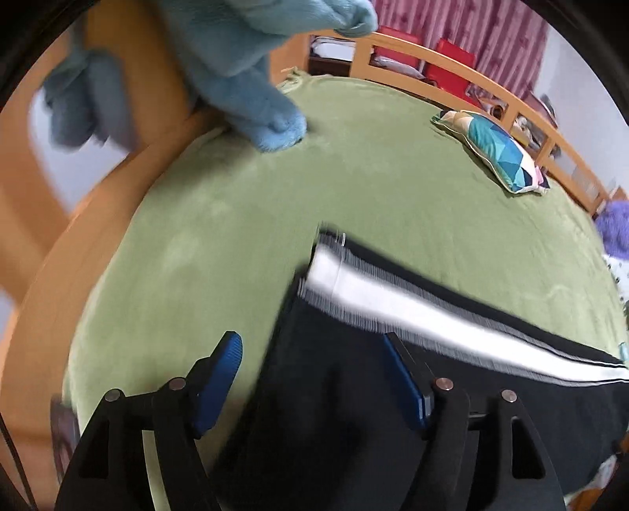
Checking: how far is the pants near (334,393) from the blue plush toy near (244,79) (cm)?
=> 40.1 cm
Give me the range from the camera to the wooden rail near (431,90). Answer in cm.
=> 63.6 cm
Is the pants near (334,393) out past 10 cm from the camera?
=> Yes
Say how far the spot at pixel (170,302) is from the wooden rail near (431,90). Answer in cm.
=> 103.1 cm
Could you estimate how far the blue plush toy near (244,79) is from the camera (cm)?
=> 26.0 cm
